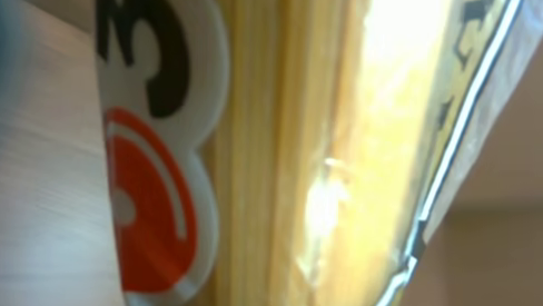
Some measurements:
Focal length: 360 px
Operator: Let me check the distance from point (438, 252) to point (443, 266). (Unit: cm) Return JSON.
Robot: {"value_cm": 4.5}
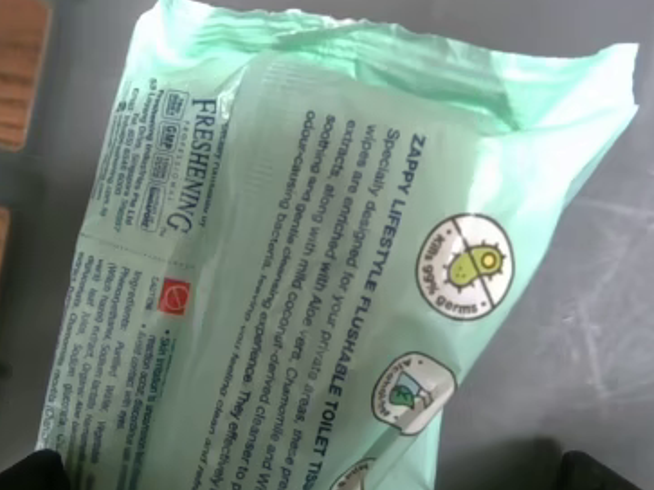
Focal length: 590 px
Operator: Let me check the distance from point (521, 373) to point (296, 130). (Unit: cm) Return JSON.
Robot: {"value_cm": 5.7}
